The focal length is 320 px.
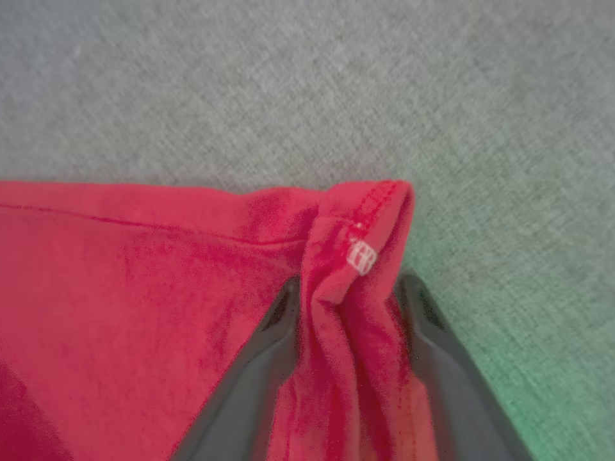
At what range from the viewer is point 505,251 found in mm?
87

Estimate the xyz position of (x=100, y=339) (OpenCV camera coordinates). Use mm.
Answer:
(-74, 39, 120)

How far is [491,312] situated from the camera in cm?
8.8

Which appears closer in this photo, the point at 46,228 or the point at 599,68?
the point at 599,68

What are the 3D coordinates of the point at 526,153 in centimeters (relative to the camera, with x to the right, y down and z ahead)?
(6.4, -2.2, 8.4)

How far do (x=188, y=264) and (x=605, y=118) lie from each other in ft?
0.45

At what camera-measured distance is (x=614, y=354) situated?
7.9 cm

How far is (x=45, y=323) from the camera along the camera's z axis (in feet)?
0.41

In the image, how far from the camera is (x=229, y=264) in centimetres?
10.9

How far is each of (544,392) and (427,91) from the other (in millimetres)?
98

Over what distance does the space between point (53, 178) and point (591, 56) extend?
187mm

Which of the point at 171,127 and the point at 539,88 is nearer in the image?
the point at 539,88

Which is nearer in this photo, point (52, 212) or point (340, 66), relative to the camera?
point (340, 66)

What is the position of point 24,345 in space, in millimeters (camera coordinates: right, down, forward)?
(-108, 44, 127)

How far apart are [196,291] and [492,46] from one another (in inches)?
4.80

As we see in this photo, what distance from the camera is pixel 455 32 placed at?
0.09 metres

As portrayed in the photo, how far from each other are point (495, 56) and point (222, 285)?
112mm

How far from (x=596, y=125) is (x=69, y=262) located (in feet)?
0.59

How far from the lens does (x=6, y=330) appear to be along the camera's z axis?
12.9 centimetres

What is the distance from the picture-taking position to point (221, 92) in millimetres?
108

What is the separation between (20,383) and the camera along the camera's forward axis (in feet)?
0.42
